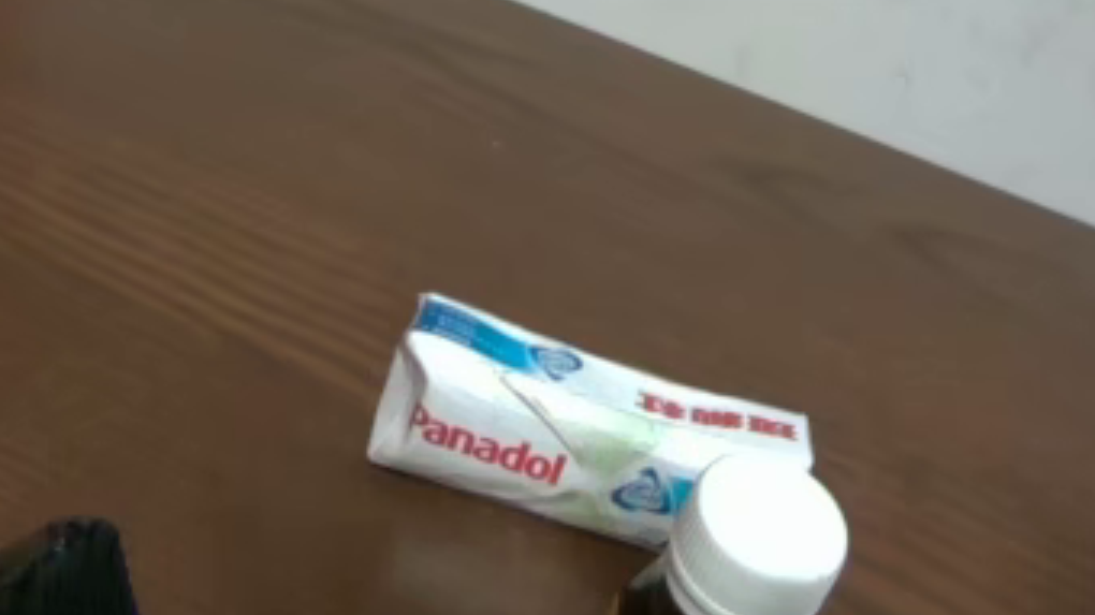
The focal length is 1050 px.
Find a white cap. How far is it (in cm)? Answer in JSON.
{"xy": [758, 545], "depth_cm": 18.3}
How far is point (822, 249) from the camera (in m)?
0.501
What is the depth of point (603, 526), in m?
0.317
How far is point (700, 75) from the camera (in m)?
0.635
